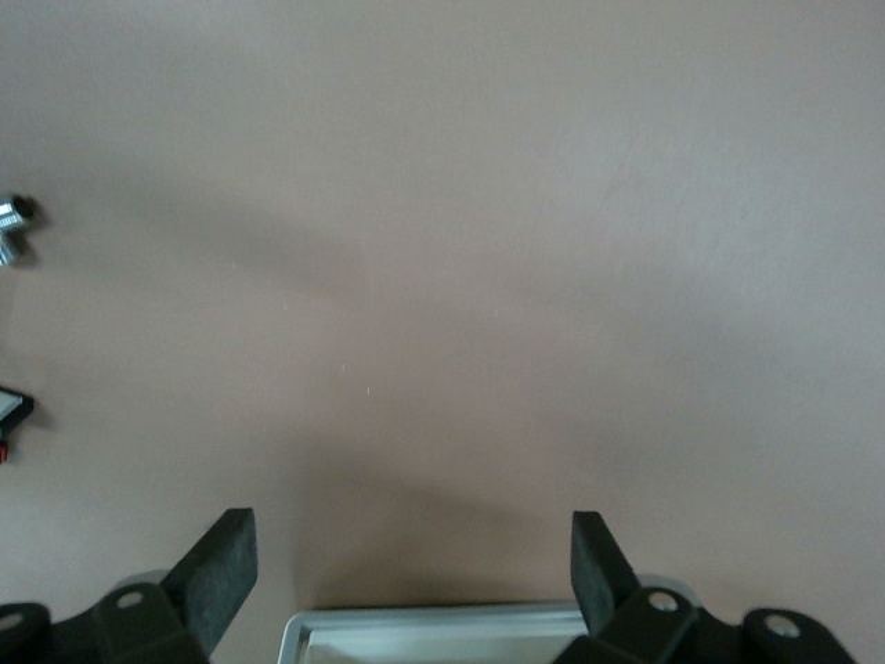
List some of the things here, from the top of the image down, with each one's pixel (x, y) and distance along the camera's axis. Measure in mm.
- silver metal fitting: [17, 212], 323 mm
- white tray: [530, 632], 464 mm

